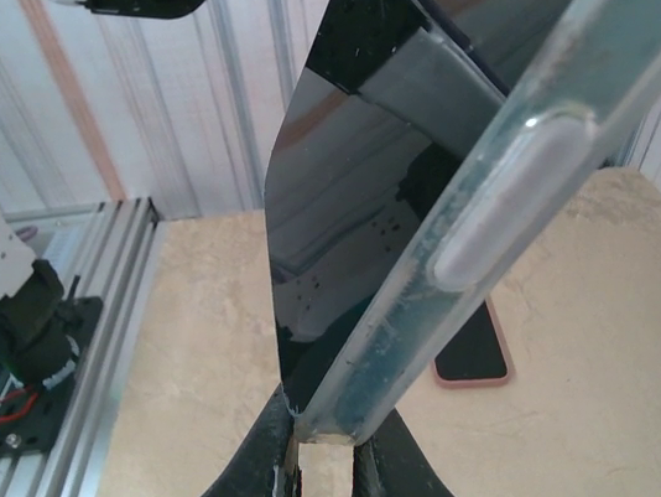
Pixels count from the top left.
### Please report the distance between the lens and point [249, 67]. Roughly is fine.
From the viewpoint of this photo, point [249, 67] is 26in away.

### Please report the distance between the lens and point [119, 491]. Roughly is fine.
From the viewpoint of this photo, point [119, 491] is 17in away.

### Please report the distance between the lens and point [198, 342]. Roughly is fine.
From the viewpoint of this photo, point [198, 342] is 22in away.

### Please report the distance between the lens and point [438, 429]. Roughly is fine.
From the viewpoint of this photo, point [438, 429] is 18in away.

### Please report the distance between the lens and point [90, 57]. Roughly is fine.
From the viewpoint of this photo, point [90, 57] is 25in away.

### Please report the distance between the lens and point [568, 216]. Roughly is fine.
From the viewpoint of this photo, point [568, 216] is 26in away.

